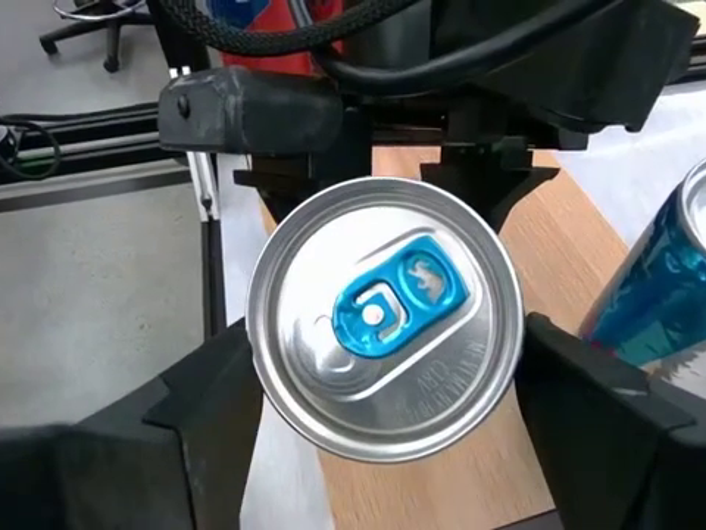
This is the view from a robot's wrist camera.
which nearer pixel (111, 355) vs pixel (653, 49):
pixel (653, 49)
deeper object, pixel (41, 267) vs pixel (690, 264):
pixel (41, 267)
distant one of pixel (83, 62), pixel (6, 390):
pixel (83, 62)
